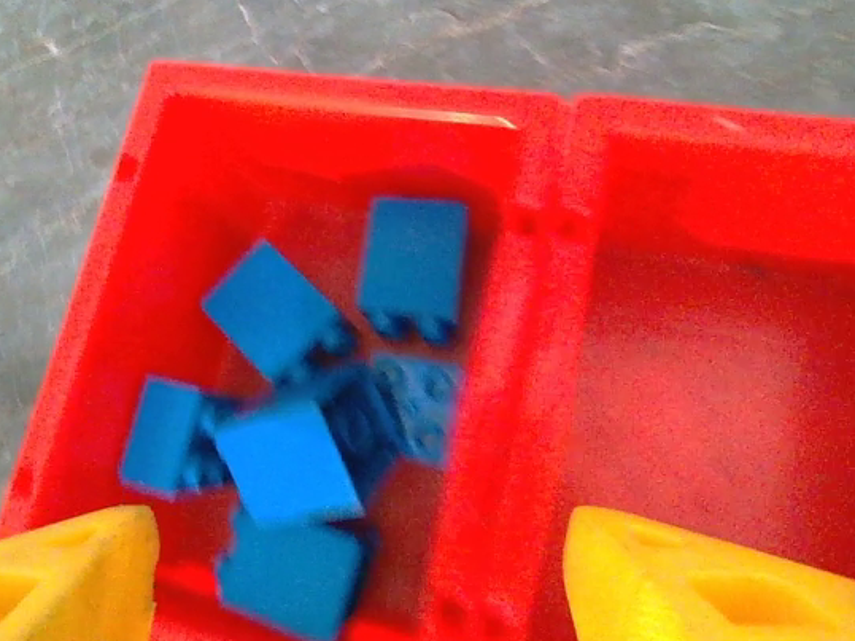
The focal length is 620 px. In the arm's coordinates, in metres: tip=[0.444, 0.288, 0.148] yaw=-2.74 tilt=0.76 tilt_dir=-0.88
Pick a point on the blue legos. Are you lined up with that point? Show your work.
Blue legos: at (283, 458)
Where the gripper would land if lowered straight down: (458, 503)
Error right in the image ≈ -0.041 m
Error up in the image ≈ 0.013 m
Image right, in the arm's axes = (cos(yaw), sin(yaw)) = (cos(-2.74), sin(-2.74)) = (-0.920, -0.391)
Image up, in the arm's axes = (-sin(yaw), cos(yaw)) = (0.391, -0.920)
Move = error right × image right + error up × image up = -0.041 × (-0.920, -0.391) + 0.013 × (0.391, -0.920) = (0.043, 0.004) m
Target = tip + move = (0.444, 0.288) + (0.043, 0.004) = (0.487, 0.292) m
Distance to move = √(0.043² + 0.004²) = 0.043 m
Lined up (within 0.02 m)? 0.043 ≥ 0.02, so no
